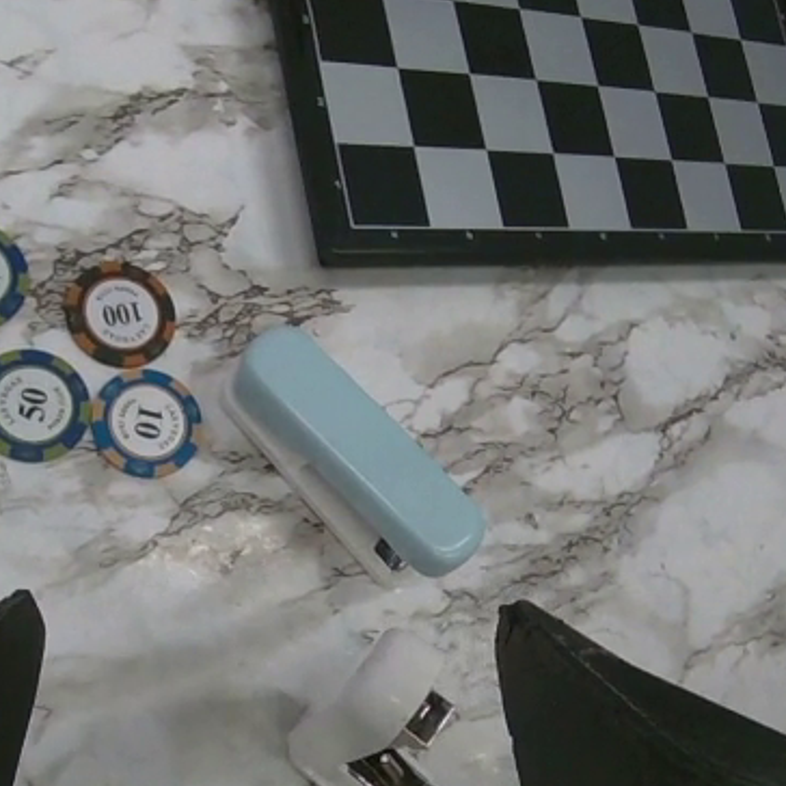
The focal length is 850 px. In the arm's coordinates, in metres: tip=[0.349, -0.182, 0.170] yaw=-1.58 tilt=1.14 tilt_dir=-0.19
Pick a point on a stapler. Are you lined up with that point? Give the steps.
Stapler: pixel (374, 486)
Spot straight below the gripper: (116, 664)
Offset right in the picture ~ 0.074 m
Offset up in the picture ~ 0.058 m
Picture right, in the arm's axes = (cos(yaw), sin(yaw)) = (cos(-1.58), sin(-1.58)) = (-0.009, -1.000)
Picture up, in the arm's axes = (-sin(yaw), cos(yaw)) = (1.000, -0.009)
Move = offset right * picture right + offset up * picture up = 0.074 * (-0.009, -1.000) + 0.058 * (1.000, -0.009) = (0.057, -0.075) m
New position = tip + move = (0.349, -0.182) + (0.057, -0.075) = (0.406, -0.257) m
Length of the move = sqrt(0.057**2 + (-0.075)**2) = 0.094 m
Lined up (within 0.02 m)? 0.094 >= 0.02, so no
